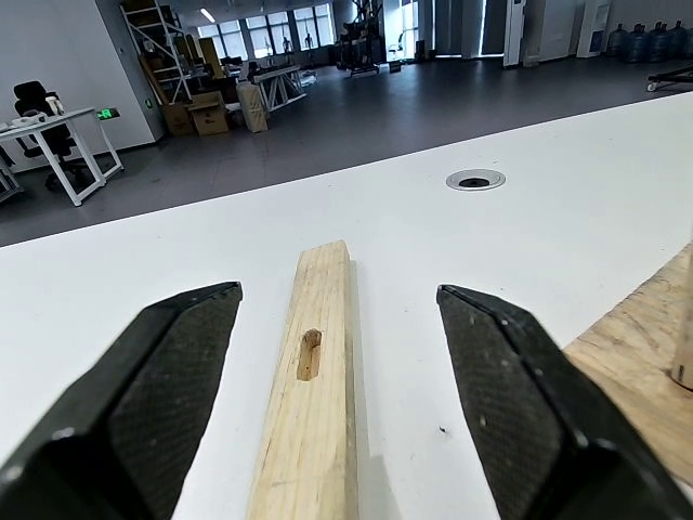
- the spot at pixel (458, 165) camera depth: 15.4 inches
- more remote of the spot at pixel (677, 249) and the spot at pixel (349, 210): the spot at pixel (349, 210)
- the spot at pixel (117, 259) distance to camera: 12.6 inches
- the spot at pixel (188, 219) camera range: 14.8 inches
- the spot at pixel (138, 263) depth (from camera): 12.1 inches
